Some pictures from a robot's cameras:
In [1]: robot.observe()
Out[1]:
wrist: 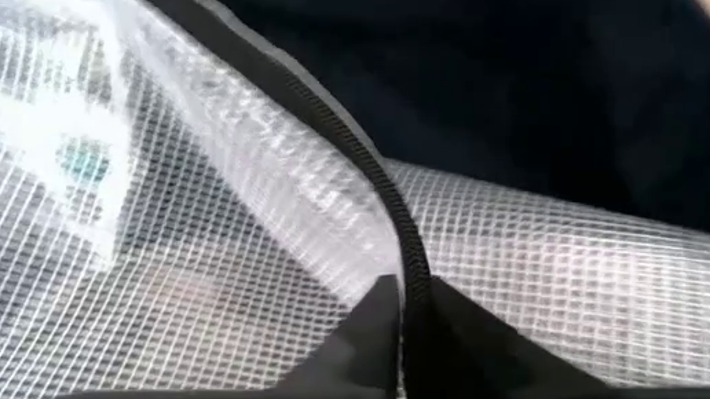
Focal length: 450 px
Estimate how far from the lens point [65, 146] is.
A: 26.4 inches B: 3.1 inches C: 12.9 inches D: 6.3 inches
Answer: D
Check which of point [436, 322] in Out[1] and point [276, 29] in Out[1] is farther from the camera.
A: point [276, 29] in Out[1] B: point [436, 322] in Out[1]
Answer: A
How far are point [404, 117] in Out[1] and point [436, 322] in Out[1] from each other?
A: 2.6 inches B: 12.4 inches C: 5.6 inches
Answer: C
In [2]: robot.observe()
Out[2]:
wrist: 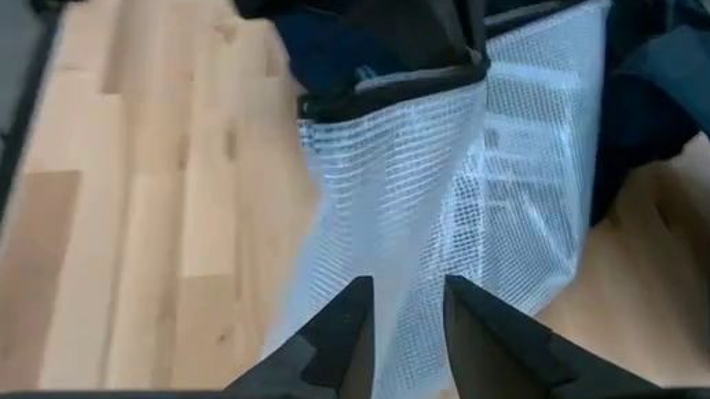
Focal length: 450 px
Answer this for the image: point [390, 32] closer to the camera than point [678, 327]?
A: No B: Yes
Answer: B
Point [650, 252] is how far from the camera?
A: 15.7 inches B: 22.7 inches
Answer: A
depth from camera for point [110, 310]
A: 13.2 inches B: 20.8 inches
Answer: A
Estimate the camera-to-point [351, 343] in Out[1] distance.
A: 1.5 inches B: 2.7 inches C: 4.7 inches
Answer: B
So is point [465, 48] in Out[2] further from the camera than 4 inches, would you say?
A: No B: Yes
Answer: B
